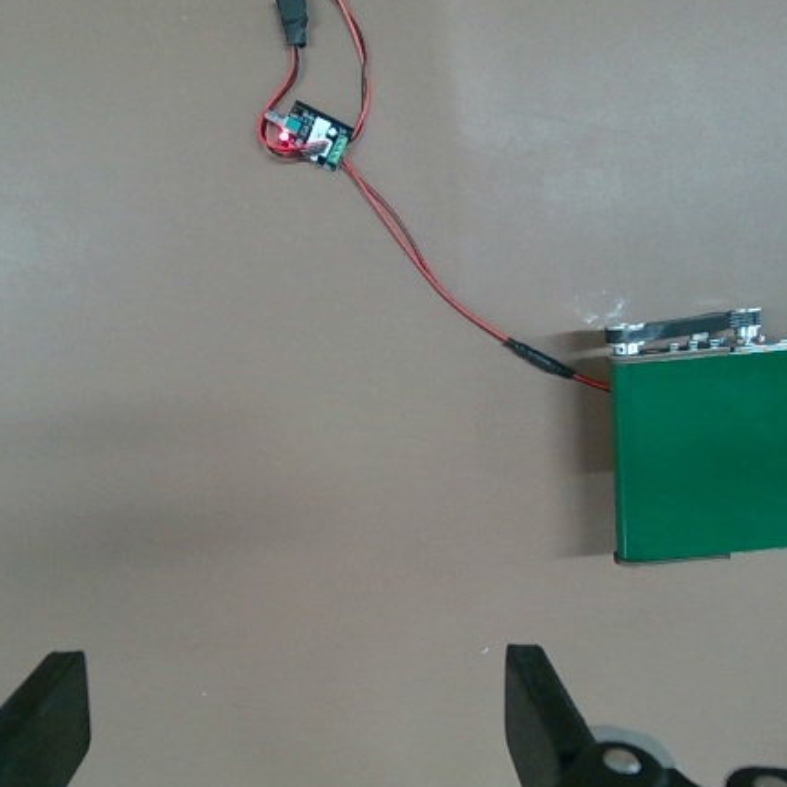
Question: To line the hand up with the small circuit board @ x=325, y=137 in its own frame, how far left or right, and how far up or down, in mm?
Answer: 5 millimetres left, 223 millimetres up

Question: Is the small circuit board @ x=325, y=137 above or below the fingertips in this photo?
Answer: above

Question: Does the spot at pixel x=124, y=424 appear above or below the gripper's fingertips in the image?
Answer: above

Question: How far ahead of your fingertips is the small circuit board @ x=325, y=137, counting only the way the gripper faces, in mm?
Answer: 384 millimetres

